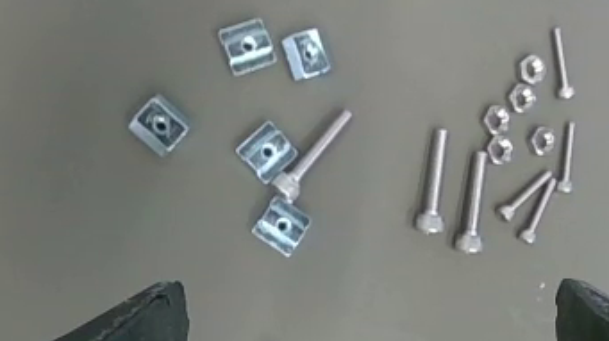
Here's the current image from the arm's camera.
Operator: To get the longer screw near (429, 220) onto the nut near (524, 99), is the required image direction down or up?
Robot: up
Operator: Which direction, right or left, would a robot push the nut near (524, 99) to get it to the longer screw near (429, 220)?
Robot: left
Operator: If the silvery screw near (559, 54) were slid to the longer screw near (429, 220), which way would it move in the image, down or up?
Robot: down
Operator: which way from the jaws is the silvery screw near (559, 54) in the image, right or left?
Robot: right
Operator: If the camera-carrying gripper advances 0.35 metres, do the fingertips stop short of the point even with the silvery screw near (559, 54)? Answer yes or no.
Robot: no
